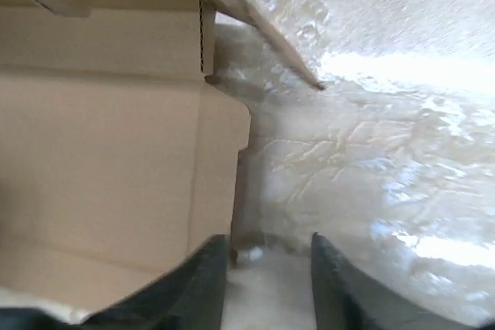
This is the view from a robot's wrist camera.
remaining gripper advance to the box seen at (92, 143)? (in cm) 5.0 cm
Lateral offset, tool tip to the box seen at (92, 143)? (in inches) 3.1 in to the left
